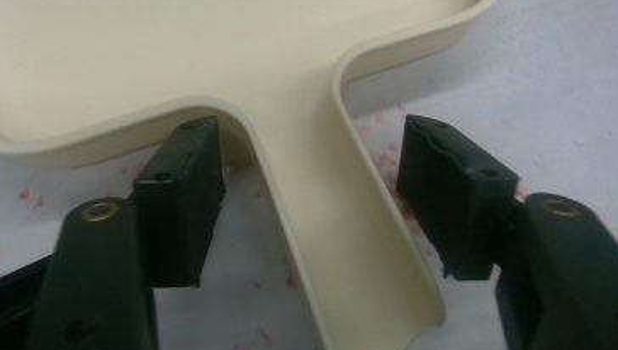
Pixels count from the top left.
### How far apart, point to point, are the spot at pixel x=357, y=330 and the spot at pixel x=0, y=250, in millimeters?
96

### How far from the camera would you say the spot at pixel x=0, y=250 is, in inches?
3.7

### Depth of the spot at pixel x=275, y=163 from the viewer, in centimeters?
10.7

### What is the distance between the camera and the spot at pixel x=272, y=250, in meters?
0.099

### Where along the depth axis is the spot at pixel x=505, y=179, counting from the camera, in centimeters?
7.0

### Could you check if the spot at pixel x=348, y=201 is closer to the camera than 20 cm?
Yes

